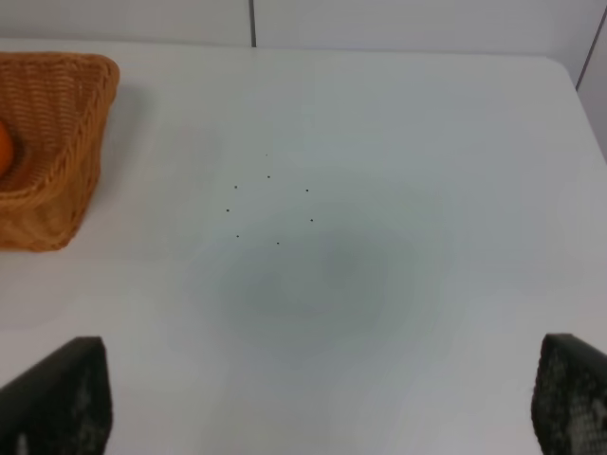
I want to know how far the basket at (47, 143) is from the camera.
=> 0.547m
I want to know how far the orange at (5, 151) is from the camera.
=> 0.514m
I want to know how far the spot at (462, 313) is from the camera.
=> 0.436m
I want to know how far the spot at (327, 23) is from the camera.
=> 0.660m
